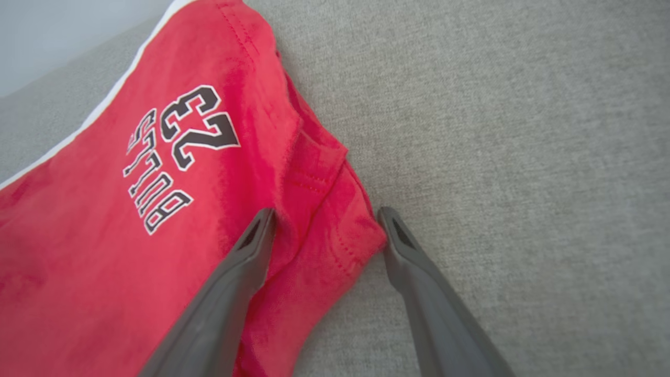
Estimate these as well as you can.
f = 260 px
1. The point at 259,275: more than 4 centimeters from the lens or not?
Yep
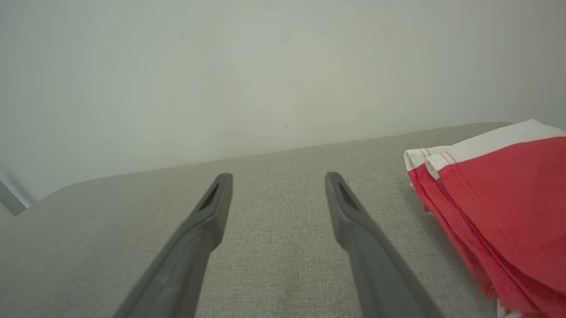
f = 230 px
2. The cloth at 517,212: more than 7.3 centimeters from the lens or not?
Yep
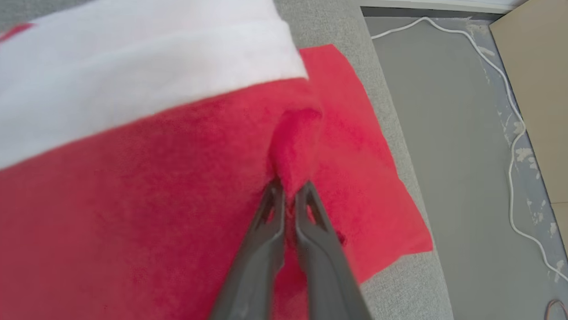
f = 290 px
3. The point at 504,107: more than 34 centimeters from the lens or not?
Yep
